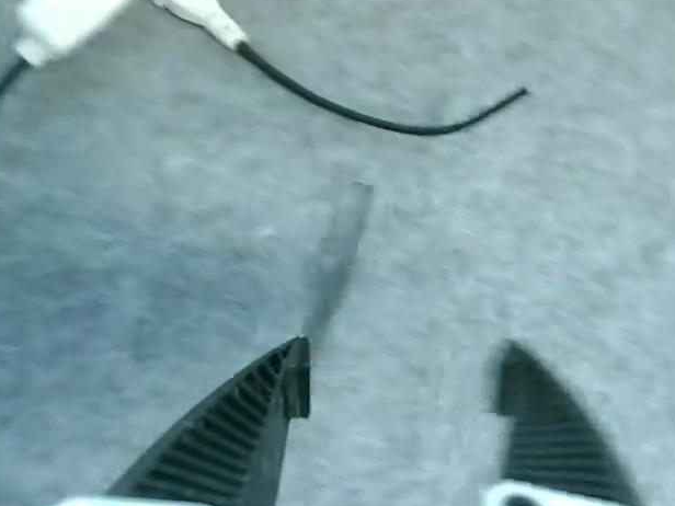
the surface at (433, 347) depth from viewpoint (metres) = 0.202
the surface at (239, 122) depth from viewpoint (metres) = 0.211
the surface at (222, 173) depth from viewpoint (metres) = 0.206
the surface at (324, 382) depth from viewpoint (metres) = 0.195
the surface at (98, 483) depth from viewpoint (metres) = 0.179
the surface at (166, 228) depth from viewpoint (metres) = 0.199
